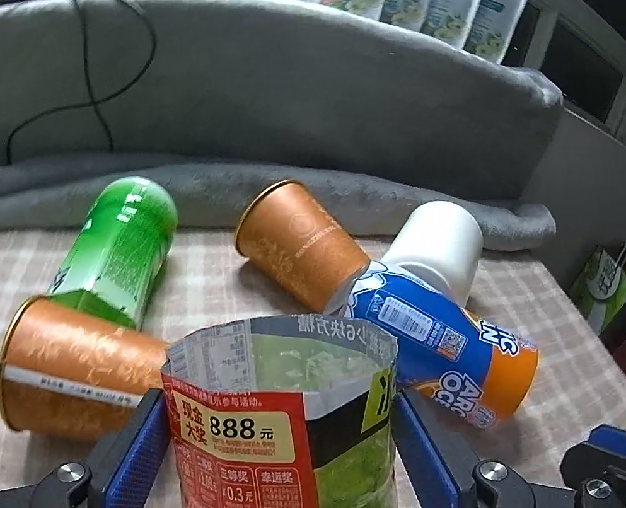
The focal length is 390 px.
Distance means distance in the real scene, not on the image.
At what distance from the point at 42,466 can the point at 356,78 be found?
0.366 meters

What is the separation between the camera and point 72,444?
15.4cm

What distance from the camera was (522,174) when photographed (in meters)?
0.439

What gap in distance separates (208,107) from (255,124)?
0.045 m

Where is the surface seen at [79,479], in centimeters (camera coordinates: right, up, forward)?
(-5.0, -4.8, 6.2)

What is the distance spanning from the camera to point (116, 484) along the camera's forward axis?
0.211 feet

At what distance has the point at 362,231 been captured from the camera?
358 mm

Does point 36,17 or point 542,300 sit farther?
point 542,300

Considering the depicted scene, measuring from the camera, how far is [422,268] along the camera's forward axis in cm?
24.5

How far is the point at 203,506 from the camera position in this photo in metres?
0.088

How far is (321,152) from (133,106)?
0.175 metres

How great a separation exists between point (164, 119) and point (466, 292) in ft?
0.900

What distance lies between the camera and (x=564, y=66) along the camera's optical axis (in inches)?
46.45

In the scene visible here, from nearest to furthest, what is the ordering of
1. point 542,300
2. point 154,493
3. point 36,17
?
point 154,493 < point 36,17 < point 542,300

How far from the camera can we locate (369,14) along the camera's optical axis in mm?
385

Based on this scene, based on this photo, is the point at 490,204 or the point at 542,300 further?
the point at 490,204

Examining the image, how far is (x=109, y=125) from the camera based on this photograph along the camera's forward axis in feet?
0.934

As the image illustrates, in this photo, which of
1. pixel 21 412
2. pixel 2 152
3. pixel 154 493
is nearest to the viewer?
pixel 21 412

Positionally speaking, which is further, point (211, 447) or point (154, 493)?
point (154, 493)

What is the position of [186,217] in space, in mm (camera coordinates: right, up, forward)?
(-104, 32, 308)

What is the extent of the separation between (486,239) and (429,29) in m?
0.276

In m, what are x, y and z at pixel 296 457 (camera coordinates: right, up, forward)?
(-0.003, -0.048, 0.083)

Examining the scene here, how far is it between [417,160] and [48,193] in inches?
13.90
